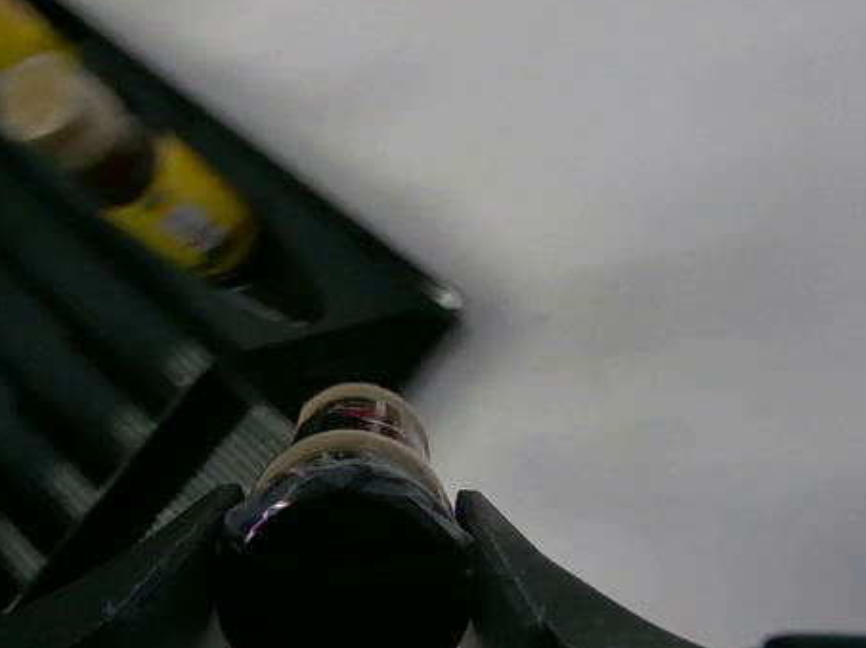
the small bottle at [157, 192] or the tan cap at [50, 106] nearer camera = tan cap
the small bottle at [157, 192] span across (mm) = 32
